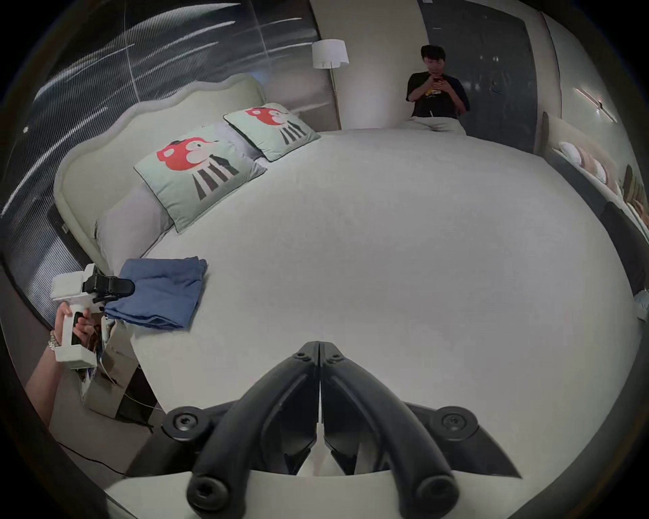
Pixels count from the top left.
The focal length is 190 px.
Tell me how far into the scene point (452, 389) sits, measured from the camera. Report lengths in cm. ~13.8cm
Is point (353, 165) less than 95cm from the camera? yes
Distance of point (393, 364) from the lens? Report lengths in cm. ~17.6cm
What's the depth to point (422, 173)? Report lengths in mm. ~451mm
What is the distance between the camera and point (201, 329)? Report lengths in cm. ~25.5cm
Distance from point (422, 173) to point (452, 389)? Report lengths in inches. ~19.9in
